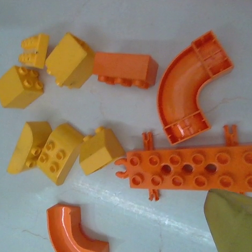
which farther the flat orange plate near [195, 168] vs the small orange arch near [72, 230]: small orange arch
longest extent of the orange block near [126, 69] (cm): 5
